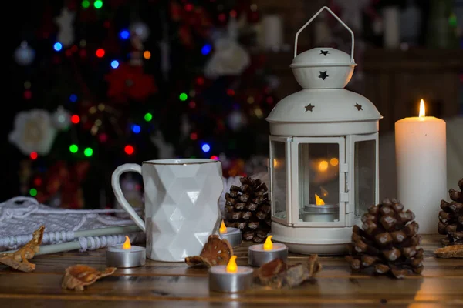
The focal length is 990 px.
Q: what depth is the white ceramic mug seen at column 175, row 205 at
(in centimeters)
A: 96.0 cm
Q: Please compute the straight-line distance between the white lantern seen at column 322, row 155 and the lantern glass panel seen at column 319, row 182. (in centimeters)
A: 3.3 cm
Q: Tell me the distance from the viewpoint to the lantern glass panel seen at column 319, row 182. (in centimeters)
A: 103.8 cm
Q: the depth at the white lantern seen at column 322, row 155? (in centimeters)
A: 102.3 cm
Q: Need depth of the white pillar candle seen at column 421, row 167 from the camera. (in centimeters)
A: 109.3 cm
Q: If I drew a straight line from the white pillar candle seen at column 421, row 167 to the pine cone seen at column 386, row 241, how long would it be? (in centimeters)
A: 22.2 cm
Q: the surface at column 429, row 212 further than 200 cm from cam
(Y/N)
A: N
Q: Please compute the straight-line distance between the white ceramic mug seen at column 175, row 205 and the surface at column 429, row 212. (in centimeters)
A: 30.9 cm
